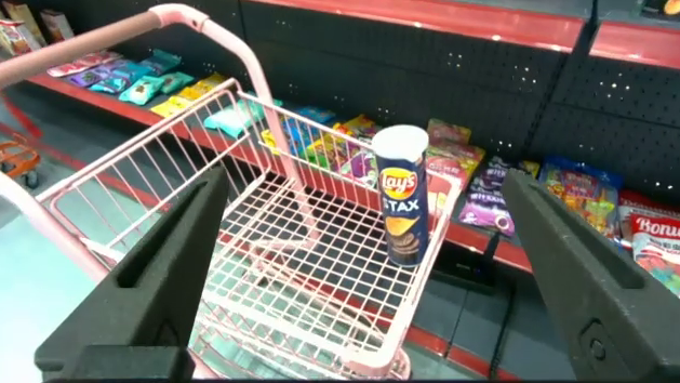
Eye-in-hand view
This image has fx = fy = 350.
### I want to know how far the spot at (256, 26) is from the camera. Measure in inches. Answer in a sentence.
The spot at (256, 26) lies at roughly 40.2 in from the camera.

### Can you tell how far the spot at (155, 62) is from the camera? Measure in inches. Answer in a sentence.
The z-distance from the camera to the spot at (155, 62) is 51.3 in.

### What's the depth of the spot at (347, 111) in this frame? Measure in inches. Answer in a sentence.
The spot at (347, 111) sits 41.2 in from the camera.

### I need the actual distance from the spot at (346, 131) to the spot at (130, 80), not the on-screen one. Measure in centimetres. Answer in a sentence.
The direct distance between the spot at (346, 131) and the spot at (130, 80) works out to 85.1 cm.

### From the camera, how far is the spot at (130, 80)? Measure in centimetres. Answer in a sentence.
In this image, the depth of the spot at (130, 80) is roughly 124.6 cm.

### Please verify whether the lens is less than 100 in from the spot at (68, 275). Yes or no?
yes

